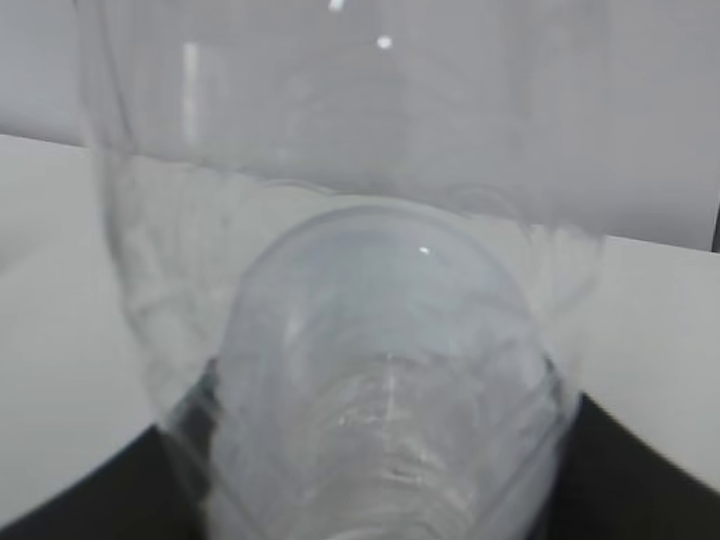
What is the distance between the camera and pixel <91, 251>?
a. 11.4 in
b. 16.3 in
b

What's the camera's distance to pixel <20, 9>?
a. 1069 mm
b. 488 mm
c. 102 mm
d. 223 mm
b

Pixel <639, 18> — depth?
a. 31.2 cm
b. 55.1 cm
a

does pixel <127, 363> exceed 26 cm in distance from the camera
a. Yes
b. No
a

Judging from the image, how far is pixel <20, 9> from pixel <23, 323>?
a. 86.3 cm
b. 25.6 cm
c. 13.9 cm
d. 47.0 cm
b

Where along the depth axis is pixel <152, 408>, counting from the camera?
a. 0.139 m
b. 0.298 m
b

